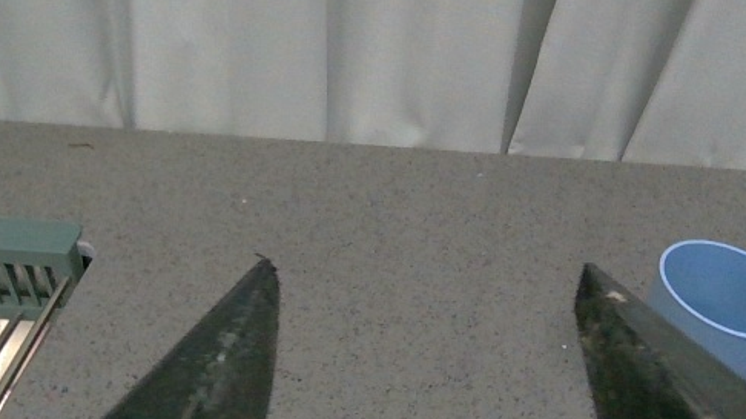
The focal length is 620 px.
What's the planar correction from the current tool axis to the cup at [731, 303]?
right: 9.0 inches, down: 8.0 inches
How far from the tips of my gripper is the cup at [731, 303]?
approx. 14.7 inches
